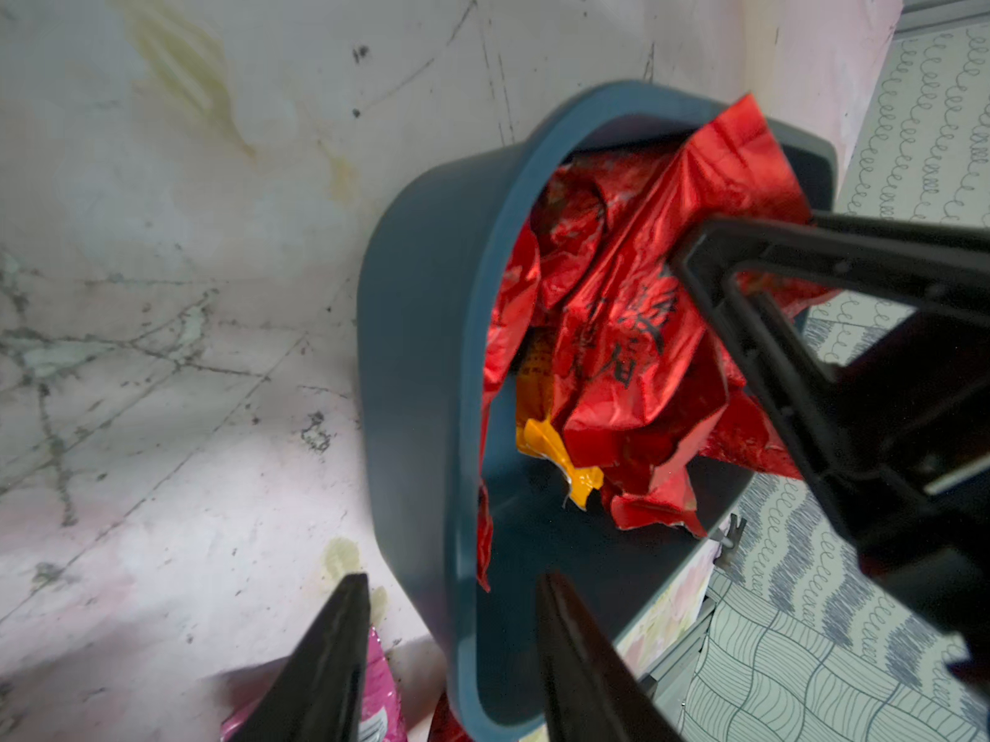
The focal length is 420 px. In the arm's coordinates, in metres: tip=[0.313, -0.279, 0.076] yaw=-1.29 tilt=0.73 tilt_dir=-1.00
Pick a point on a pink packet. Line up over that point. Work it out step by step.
Pink packet: pixel (376, 709)
Where the gripper would land: (453, 596)
Error right in the picture: about -0.001 m
Error up in the picture: about -0.075 m
Picture right, in the arm's axes = (cos(yaw), sin(yaw)) = (cos(-1.29), sin(-1.29)) = (0.277, -0.961)
Picture up, in the arm's axes = (-sin(yaw), cos(yaw)) = (0.961, 0.277)
Move = error right * picture right + error up * picture up = -0.001 * (0.277, -0.961) + (-0.075) * (0.961, 0.277) = (-0.072, -0.020) m
Goal = tip + move = (0.313, -0.279) + (-0.072, -0.020) = (0.241, -0.299) m
Distance to move = sqrt((-0.072)^2 + (-0.020)^2) = 0.075 m
Lined up already (within 0.02 m)? 0.075 >= 0.02, so no
